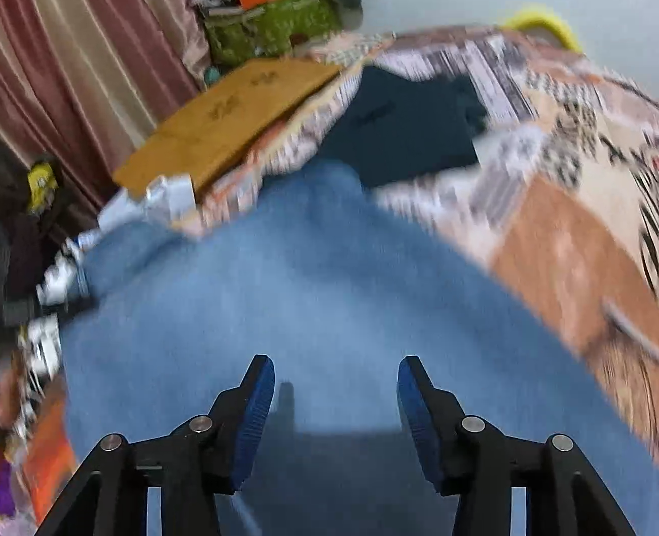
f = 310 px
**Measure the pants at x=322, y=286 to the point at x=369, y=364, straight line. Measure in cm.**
5.4

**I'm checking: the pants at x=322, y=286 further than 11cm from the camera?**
Yes.

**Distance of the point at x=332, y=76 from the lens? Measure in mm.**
604

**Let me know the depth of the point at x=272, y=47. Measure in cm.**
117.1

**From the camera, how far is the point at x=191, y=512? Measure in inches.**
1.7

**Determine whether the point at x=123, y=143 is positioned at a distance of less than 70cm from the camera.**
No.

